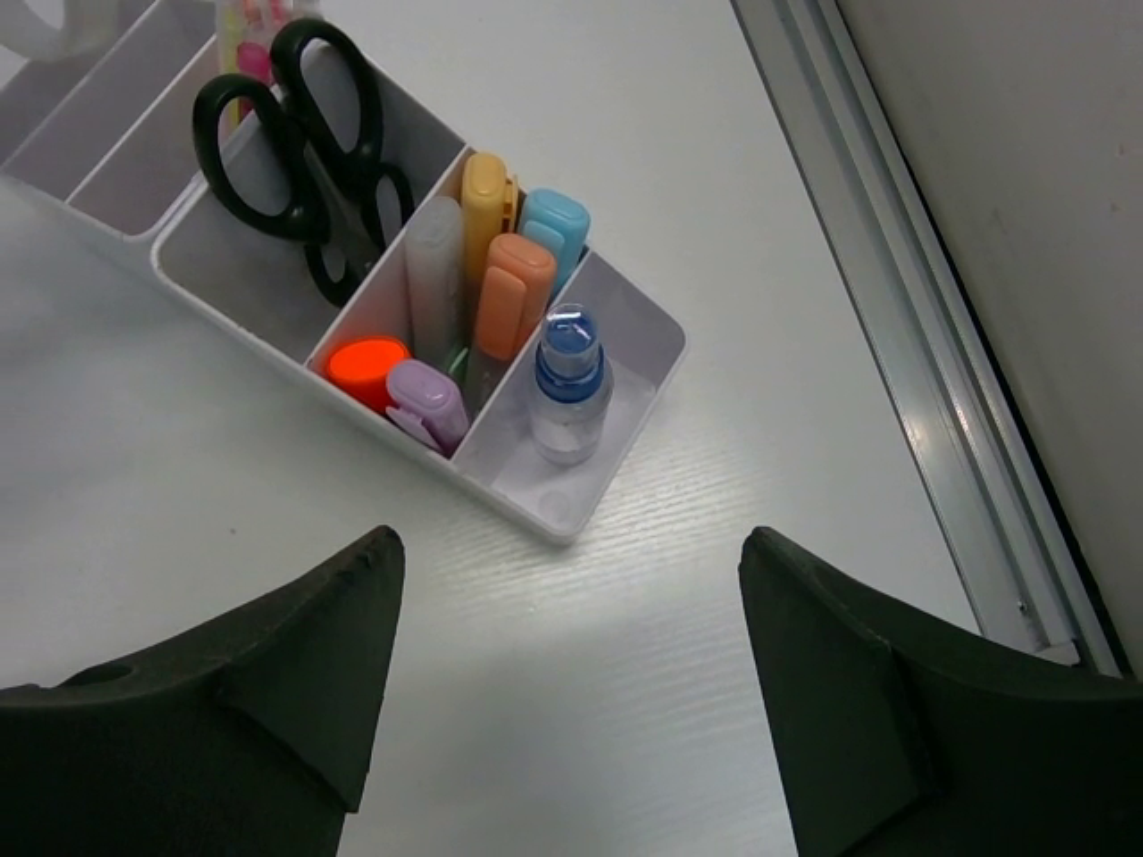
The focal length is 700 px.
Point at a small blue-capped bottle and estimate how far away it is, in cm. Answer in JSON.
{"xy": [574, 384], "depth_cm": 21.6}
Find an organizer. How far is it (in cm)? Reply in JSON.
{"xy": [140, 200], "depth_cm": 23.6}
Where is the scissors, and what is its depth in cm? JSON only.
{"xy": [308, 150], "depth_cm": 21.4}
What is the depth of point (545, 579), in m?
0.310
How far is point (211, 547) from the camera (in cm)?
30.7
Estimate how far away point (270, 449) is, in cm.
31.8
